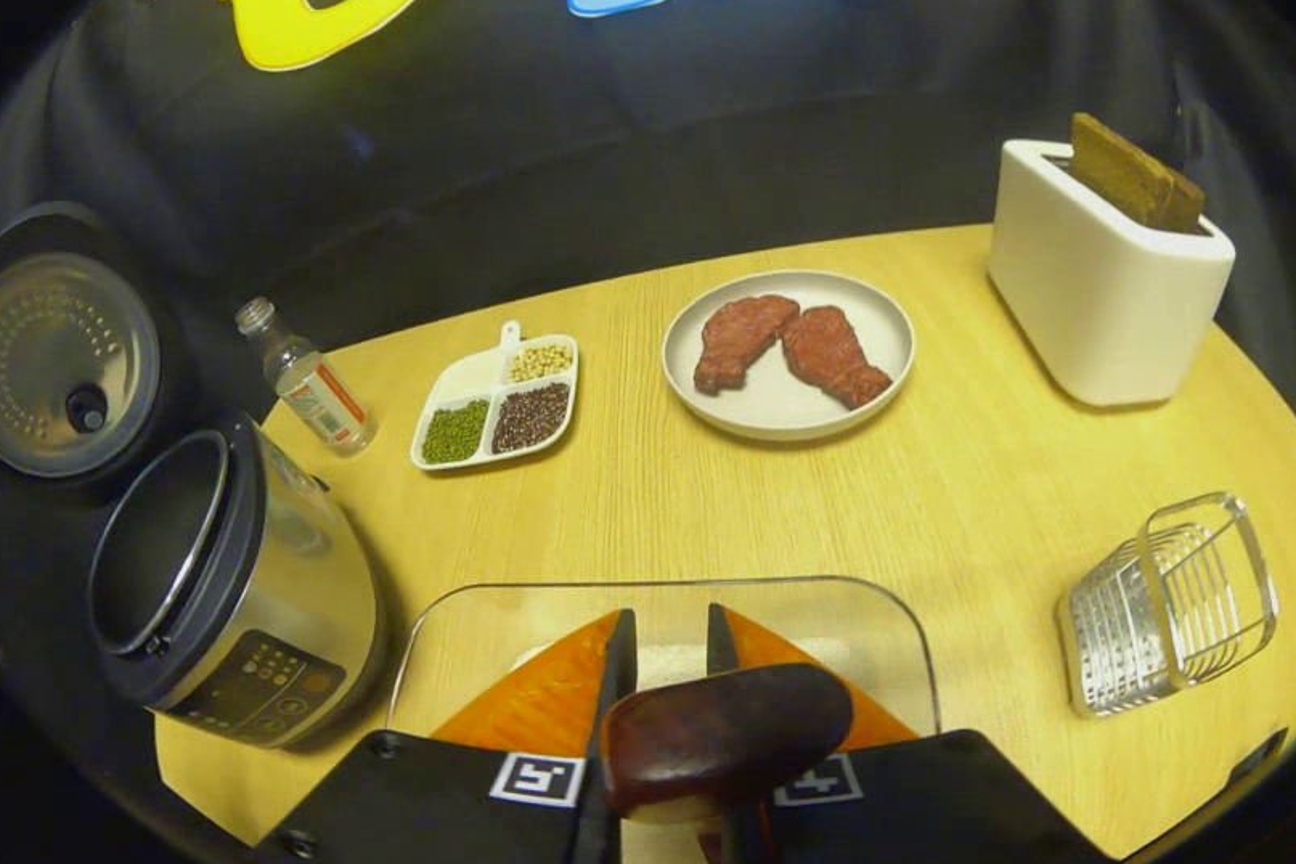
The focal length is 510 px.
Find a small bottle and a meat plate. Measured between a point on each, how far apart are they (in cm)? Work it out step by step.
Small bottle: at (309, 387), depth ≈ 38.2 cm
Meat plate: at (773, 411), depth ≈ 36.7 cm
Gap in the image plane ≈ 40.6 cm
Depth gap = 38.2 - 36.7 = 1.5 cm
Total distance = sqrt(gap in the image plane^2 + depth gap^2) = sqrt(40.6^2 + 1.5^2) = 40.6 cm
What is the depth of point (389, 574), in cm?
33.4
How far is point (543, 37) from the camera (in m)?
0.373
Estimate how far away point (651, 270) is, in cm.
59.0
